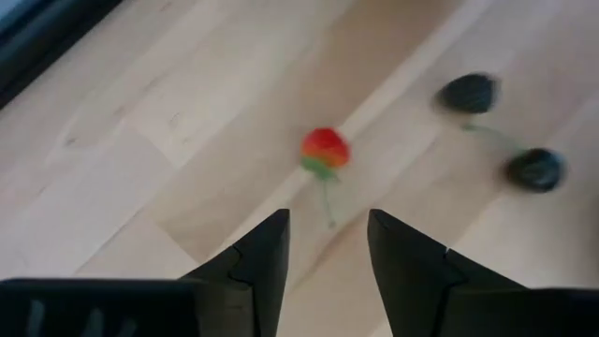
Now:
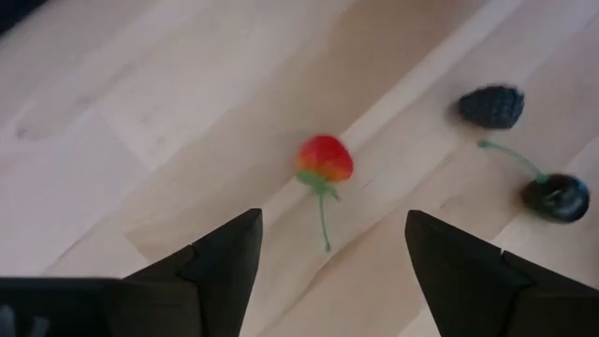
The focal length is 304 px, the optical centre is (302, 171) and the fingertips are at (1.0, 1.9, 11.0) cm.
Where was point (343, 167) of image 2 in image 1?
[342, 154]
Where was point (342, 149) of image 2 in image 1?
[340, 139]
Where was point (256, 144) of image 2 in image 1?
[266, 139]
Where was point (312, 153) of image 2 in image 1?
[314, 145]
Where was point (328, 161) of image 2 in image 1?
[328, 151]
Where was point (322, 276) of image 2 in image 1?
[328, 253]
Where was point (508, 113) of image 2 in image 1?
[486, 98]
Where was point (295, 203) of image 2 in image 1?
[302, 187]
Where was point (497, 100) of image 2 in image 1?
[474, 87]
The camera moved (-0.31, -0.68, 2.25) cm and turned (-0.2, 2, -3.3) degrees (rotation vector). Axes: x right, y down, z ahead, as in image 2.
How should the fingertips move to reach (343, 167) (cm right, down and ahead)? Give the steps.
In image 1: (342, 154)
Lens distortion: small
Without the rotation = (342, 154) rotated by (0.2, -2, 3.3) degrees = (332, 155)
Shift in y = 155 - 167 = -12 px
Pixels from centre = 155 - 171 = -16 px
Depth = (focal length * move down - pixels from centre * move ahead) / shift = (304 * (-0.68) - (-16) * 2.25) / (-12) = (-206.72 - (-36)) / (-12) = -170.72 / (-12) = 14.2 cm
Right of the camera = (x - centre x) * depth / focal length = (343 - 302) * 14.2 / 304 = 1.9 cm
Down from the camera = (y - centre y) * depth / focal length = (167 - 171) * 14.2 / 304 = -0.2 cm
From the fingertips = (right, down, depth) - fingertips = (1.9, -0.2, 14.2) - (1.0, 1.9, 11.0) = (0.9, -2.1, 3.2) cm
Between the fingers? no
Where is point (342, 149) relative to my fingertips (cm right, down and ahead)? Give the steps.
In image 1: (340, 139)
Lens distortion: small
Without the rotation = (340, 139) rotated by (0.2, -2, 3.3) degrees = (331, 140)
Shift in x = 331 - 342 = -11 px
Pixels from centre = 331 - 302 = 29 px
Depth = (focal length * move right - pixels from centre * move ahead) / shift = (304 * (-0.31) - 29 * 2.25) / (-11) = (-94.24 - 65.25) / (-11) = -159.49 / (-11) = 14.5 cm
Right of the camera = (x - centre x) * depth / focal length = (342 - 302) * 14.5 / 304 = 1.9 cm
Down from the camera = (y - centre y) * depth / focal length = (149 - 171) * 14.5 / 304 = -1.0 cm
From the fingertips = (right, down, depth) - fingertips = (1.9, -1.0, 14.5) - (1.0, 1.9, 11.0) = (0.9, -2.9, 3.5) cm
Between the fingers? no
